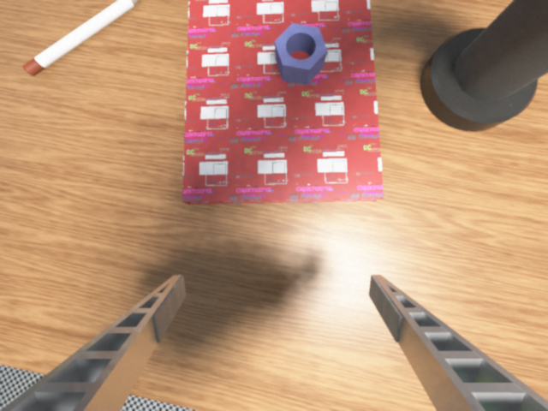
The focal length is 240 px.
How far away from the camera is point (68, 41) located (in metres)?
0.239

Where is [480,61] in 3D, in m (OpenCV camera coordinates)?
(0.156, -0.109, 0.182)

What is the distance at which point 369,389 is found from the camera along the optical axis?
0.650ft

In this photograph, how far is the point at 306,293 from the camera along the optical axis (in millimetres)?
209

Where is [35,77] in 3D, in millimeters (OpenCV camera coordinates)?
(-242, -130, 245)

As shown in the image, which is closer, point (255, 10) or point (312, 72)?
point (312, 72)

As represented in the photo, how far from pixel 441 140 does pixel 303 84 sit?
0.136 meters

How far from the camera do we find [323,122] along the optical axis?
21.1 cm

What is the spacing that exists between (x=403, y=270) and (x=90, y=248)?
0.281 m

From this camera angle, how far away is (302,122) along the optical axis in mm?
212

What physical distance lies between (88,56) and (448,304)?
0.411m

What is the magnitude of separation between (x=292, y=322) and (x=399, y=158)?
0.174m

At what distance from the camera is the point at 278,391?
0.658ft

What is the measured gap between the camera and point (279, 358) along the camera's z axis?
0.668 feet

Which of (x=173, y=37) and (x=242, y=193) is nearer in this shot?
(x=242, y=193)

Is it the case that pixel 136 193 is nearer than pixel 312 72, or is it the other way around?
pixel 312 72

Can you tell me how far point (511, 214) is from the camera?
211 mm
